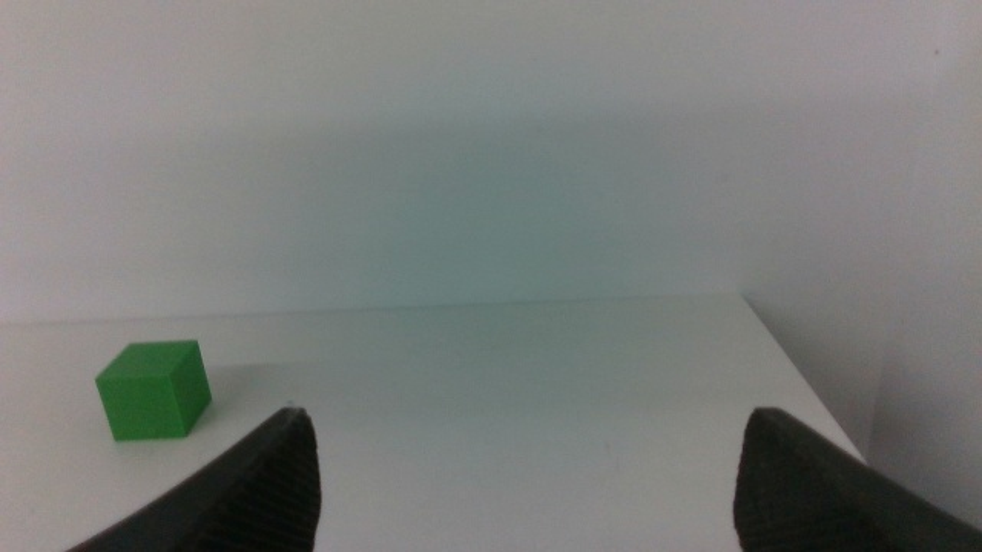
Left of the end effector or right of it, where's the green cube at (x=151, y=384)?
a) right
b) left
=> b) left
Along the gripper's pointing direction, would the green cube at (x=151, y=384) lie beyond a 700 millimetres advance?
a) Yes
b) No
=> b) No
